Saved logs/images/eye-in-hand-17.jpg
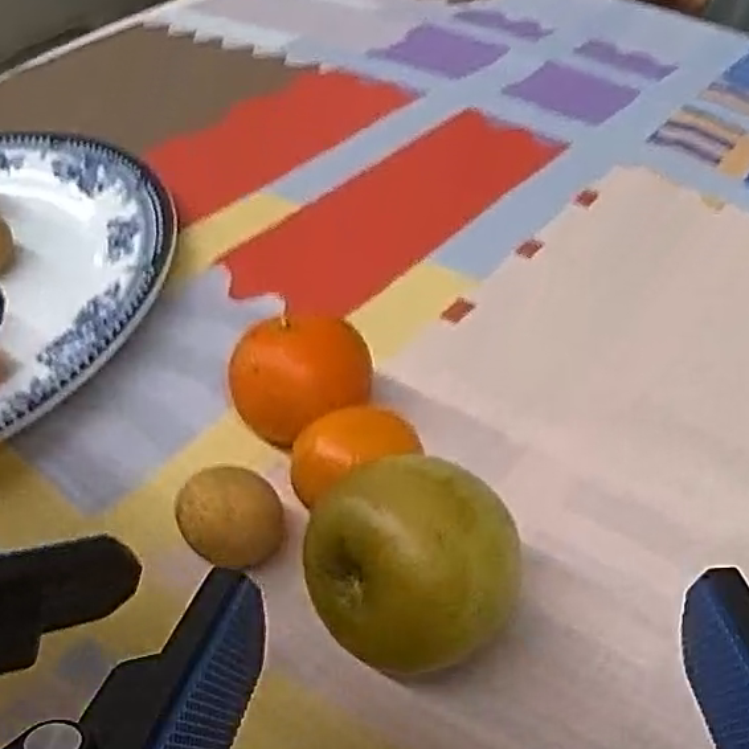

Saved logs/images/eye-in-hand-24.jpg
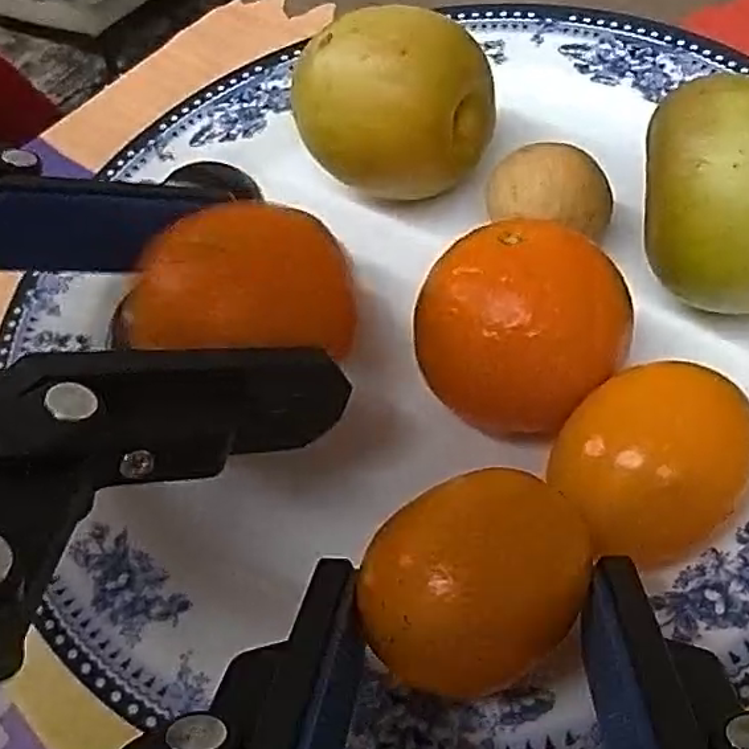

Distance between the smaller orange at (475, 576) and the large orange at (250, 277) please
About 6.3 centimetres, straight-line.

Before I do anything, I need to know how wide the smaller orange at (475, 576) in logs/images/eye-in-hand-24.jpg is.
Around 3.5 centimetres, I'd say.

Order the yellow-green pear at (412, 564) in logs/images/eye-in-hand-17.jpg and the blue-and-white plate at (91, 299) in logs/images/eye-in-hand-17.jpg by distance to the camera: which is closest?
The yellow-green pear.

